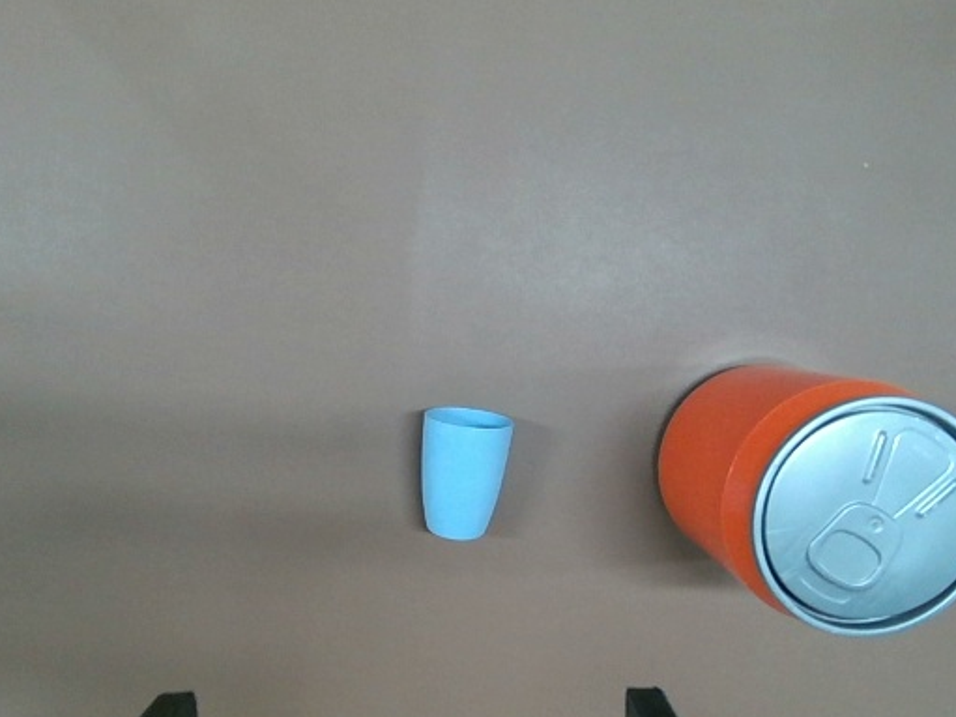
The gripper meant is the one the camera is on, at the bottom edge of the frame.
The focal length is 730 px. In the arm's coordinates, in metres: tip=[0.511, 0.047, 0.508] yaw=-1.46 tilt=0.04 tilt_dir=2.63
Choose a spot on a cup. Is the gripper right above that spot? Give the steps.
Cup: at (466, 442)
Going straight down, the gripper lands at: (454, 431)
Gap right in the image ≈ 0.010 m
Gap up in the image ≈ -0.009 m
Image right, in the arm's axes = (cos(yaw), sin(yaw)) = (cos(-1.46), sin(-1.46)) = (0.111, -0.994)
Image up, in the arm's axes = (-sin(yaw), cos(yaw)) = (0.994, 0.111)
Move = gap right × image right + gap up × image up = 0.010 × (0.111, -0.994) + (-0.009) × (0.994, 0.111) = (-0.008, -0.011) m
Target = tip + move = (0.511, 0.047) + (-0.008, -0.011) = (0.503, 0.036) m
Distance to move = √((-0.008)² + (-0.011)²) = 0.014 m
Lined up (within 0.02 m)? 0.014 < 0.02, so yes
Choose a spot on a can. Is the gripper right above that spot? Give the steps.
Can: at (840, 491)
Going straight down, the gripper lands at: (454, 431)
Gap right in the image ≈ 0.258 m
Gap up in the image ≈ -0.024 m
Image right, in the arm's axes = (cos(yaw), sin(yaw)) = (cos(-1.46), sin(-1.46)) = (0.111, -0.994)
Image up, in the arm's axes = (-sin(yaw), cos(yaw)) = (0.994, 0.111)
Move = gap right × image right + gap up × image up = 0.258 × (0.111, -0.994) + (-0.024) × (0.994, 0.111) = (0.005, -0.259) m
Target = tip + move = (0.511, 0.047) + (0.005, -0.259) = (0.516, -0.212) m
Distance to move = √(0.005² + (-0.259)²) = 0.259 m
Lined up (within 0.02 m)? 0.259 ≥ 0.02, so no
